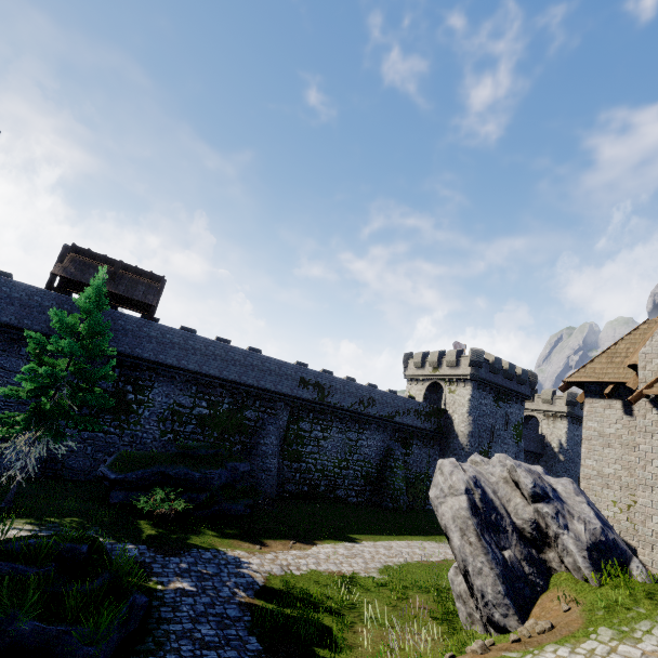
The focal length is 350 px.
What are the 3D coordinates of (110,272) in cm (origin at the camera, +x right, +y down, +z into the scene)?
(-1524, -389, 2425)

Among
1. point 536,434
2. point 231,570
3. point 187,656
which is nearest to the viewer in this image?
point 187,656

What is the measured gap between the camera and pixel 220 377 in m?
25.6

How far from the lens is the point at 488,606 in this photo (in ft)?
30.4

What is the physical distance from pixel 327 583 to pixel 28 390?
13996 millimetres

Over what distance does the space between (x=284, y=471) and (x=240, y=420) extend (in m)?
5.66

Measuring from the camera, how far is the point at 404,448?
114 ft

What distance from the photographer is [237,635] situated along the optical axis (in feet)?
30.5

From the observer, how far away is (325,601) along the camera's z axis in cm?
1241

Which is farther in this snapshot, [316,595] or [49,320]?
[49,320]

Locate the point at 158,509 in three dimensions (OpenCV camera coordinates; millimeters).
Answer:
(-7750, 8248, 15547)

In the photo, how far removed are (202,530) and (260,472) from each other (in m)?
8.98

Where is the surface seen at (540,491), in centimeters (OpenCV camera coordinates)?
(628, 487, 1019)

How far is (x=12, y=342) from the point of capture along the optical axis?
20.1 meters

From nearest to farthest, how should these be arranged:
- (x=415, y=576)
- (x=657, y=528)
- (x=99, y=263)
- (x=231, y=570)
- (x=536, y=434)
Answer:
(x=657, y=528)
(x=231, y=570)
(x=415, y=576)
(x=99, y=263)
(x=536, y=434)

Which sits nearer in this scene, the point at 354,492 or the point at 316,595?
the point at 316,595

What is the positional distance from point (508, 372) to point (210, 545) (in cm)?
3440

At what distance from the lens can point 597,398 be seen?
1407 centimetres

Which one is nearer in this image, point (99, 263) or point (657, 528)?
point (657, 528)

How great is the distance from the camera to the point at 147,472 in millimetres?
18103

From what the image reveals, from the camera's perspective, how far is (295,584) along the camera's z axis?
13307 millimetres

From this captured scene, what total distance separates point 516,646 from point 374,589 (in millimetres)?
8204

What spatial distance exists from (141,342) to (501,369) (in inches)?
1392
